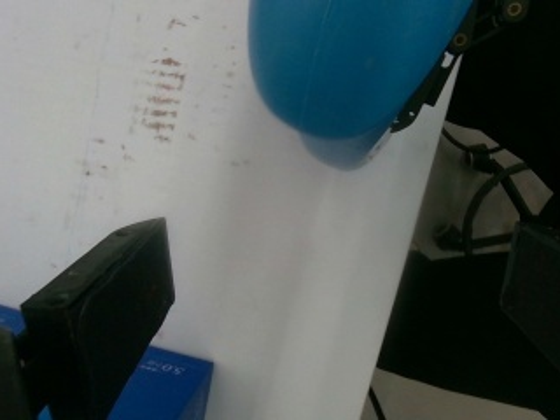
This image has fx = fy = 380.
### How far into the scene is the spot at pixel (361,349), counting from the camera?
Its depth is about 354 millimeters.

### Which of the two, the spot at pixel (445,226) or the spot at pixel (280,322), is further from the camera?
The spot at pixel (445,226) is farther.

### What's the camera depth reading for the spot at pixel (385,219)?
About 349 millimeters from the camera.

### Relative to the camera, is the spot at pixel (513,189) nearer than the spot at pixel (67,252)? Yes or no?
No.

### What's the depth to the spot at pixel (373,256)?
It's 351 millimeters away.

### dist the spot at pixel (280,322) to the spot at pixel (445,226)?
Approximately 825 millimeters.

